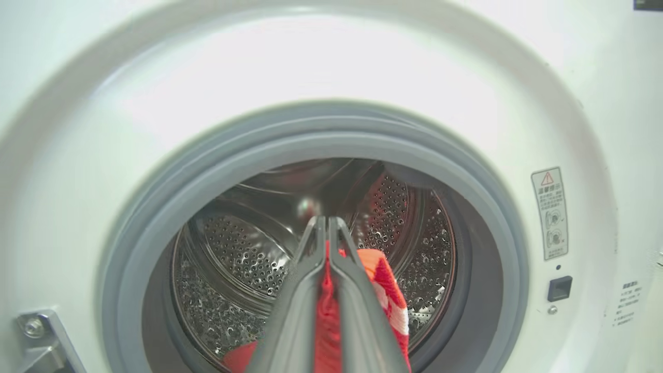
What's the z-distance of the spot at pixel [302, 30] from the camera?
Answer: about 13.4 cm
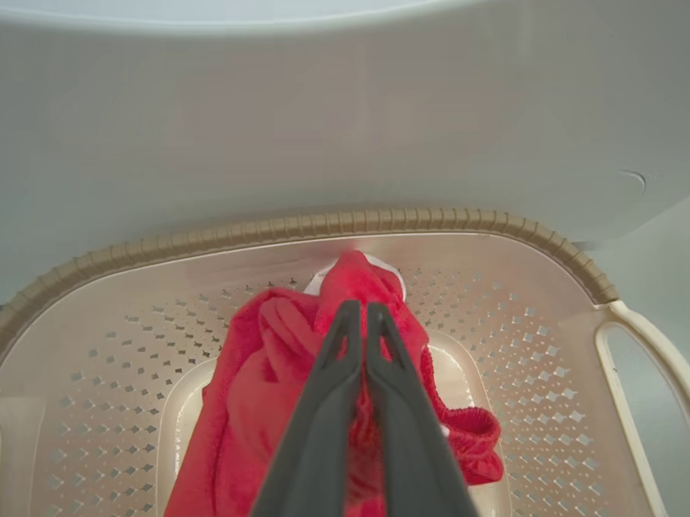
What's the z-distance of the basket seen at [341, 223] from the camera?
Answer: about 17.3 cm
